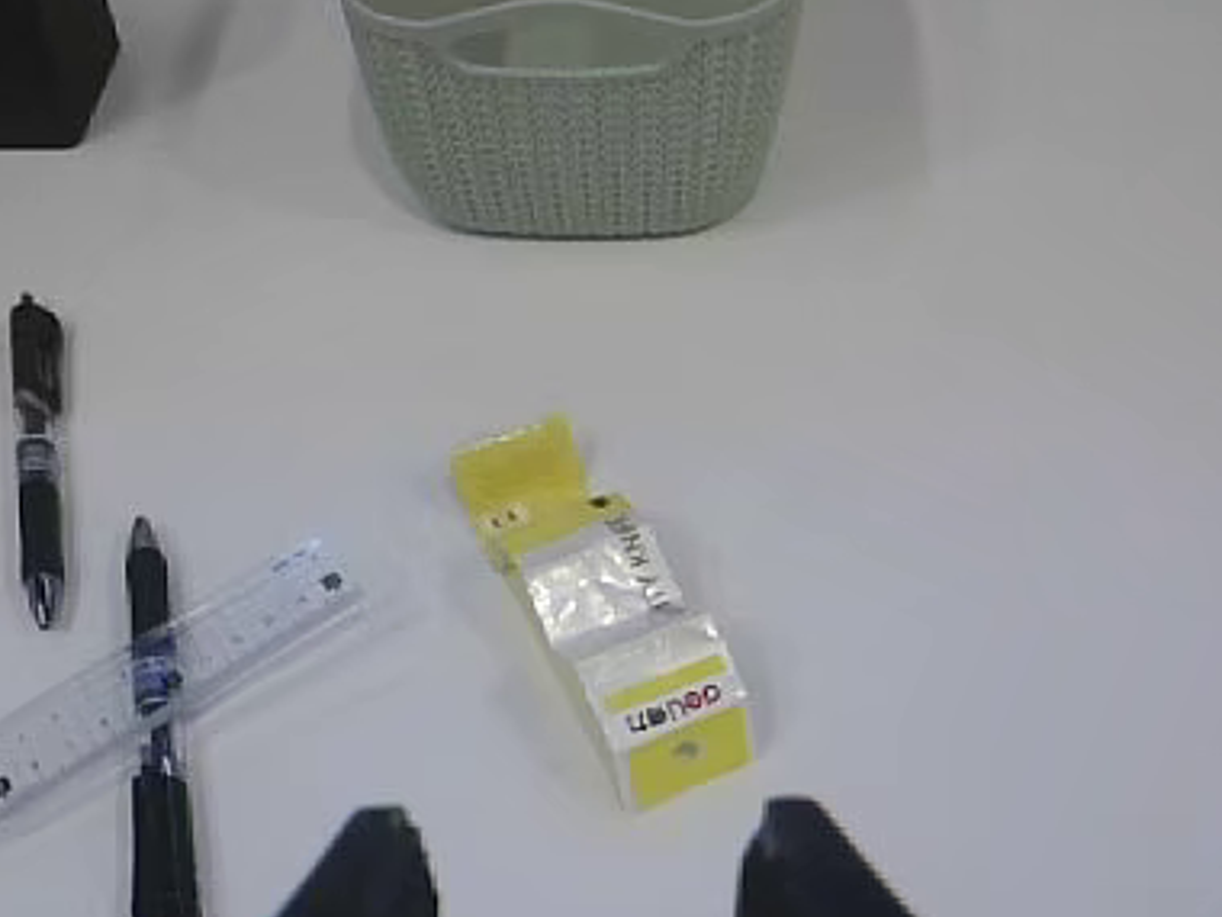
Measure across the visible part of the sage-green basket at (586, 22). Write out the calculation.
True size ≈ 13.9 cm
Edge pixels: (348, 22), (795, 22)
Size in pixels = 795 - 348 = 447 px
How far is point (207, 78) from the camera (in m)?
0.63
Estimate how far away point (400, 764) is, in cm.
42.0
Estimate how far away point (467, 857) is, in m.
0.40
